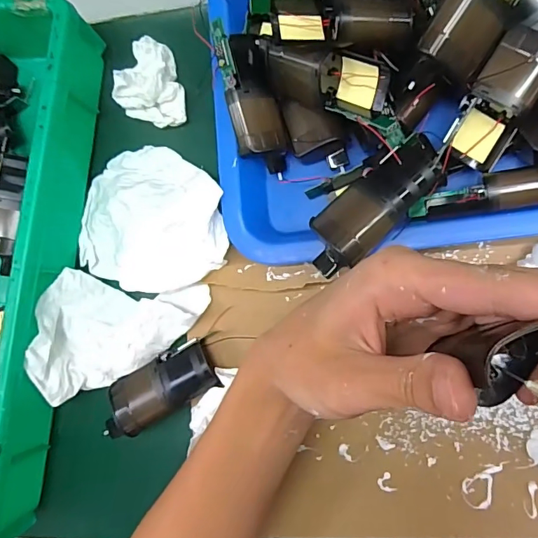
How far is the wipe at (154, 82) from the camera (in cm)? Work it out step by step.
Edges: (150, 36), (150, 123)
Physical size: about 6.3 cm
Size in the image = 123 - 36 = 87 px
Focal length: about 460 px
Distance from the camera = focal length * physical size / size in the image = 460 * 6.3 / 87 = 33.3 cm
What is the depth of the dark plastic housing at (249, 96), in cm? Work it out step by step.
Edges: (235, 34), (271, 173)
Physical size: about 9.5 cm
Size in the image = sqrt((271 - 235)^2 + (173 - 34)^2) = 144 px
Distance from the camera = focal length * physical size / size in the image = 460 * 9.5 / 144 = 30.3 cm
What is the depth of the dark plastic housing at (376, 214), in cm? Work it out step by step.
Edges: (313, 263), (438, 153)
Physical size: about 9.7 cm
Size in the image = sqrt((438 - 313)^2 + (263 - 153)^2) = 167 px
Distance from the camera = focal length * physical size / size in the image = 460 * 9.7 / 167 = 26.7 cm
